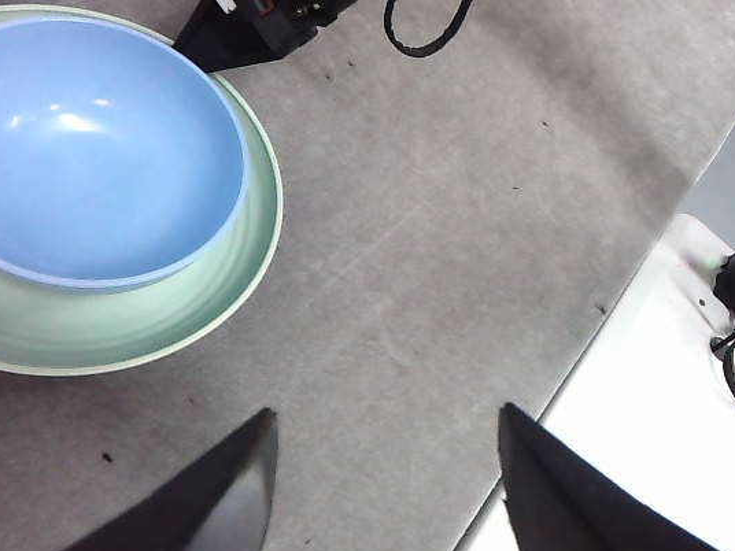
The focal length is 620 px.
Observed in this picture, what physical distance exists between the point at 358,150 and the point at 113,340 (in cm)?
21.0

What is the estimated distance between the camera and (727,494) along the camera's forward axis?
0.401 m

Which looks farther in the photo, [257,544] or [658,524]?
[257,544]

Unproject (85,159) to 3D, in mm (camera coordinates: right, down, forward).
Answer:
(-133, -55, 302)

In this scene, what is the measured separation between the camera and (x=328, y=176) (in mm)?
394

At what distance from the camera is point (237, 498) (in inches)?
3.84

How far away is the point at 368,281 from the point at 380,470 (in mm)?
109

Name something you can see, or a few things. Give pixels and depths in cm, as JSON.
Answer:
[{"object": "blue bowl", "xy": [80, 151], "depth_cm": 30.2}]

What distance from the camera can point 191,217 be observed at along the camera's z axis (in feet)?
0.986

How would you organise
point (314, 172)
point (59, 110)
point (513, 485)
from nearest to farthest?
point (513, 485) < point (59, 110) < point (314, 172)

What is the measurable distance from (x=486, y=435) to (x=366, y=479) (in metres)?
0.078

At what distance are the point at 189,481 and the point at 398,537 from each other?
246mm

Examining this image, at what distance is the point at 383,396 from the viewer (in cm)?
34.3

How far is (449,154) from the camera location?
0.442 metres

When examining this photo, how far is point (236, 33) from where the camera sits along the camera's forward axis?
34.1 cm

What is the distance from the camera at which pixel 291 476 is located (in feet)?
1.006

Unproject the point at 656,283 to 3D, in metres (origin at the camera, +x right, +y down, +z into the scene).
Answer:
(0.218, 0.006, 0.464)

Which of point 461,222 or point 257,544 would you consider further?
point 461,222
